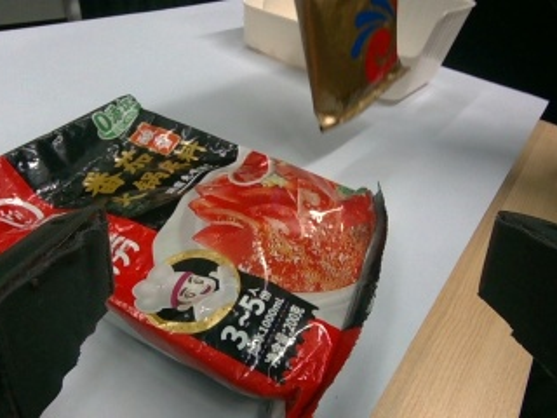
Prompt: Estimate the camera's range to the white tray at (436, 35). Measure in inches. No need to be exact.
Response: 14

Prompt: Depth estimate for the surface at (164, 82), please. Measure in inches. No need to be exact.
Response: 14

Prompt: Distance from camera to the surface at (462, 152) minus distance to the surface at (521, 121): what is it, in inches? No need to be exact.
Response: -3

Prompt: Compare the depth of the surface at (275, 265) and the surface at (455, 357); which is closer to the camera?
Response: surface at (275, 265)

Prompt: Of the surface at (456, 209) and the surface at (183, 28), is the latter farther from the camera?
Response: yes

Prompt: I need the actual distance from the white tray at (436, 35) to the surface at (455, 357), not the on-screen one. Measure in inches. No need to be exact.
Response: 12

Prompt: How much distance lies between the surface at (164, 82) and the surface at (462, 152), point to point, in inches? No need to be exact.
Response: 11

